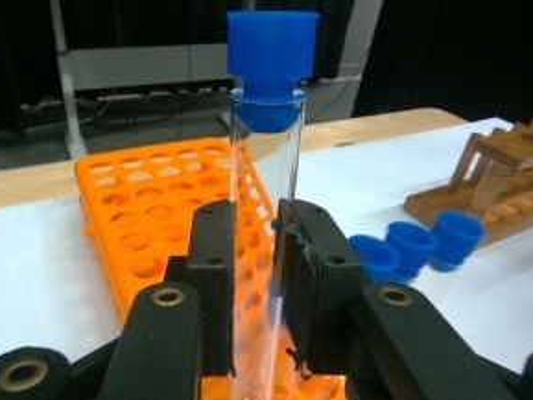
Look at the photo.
Operator: Is the blue cap at pixel 460,231's width under 3.7 cm?
Robot: Yep.
Operator: For this image, determine the depth of the blue cap at pixel 460,231. (Unit: cm) A rough figure will do.
Robot: It's 14 cm away.
Operator: How far off is the test tube at pixel 266,34 from whoever took this picture in cm? A rough figure will do.
Robot: About 6 cm.
Operator: Need to know how long the blue cap at pixel 460,231 is before moving on. (Unit: cm) A rough figure will do.
Robot: I make the blue cap at pixel 460,231 about 2 cm.
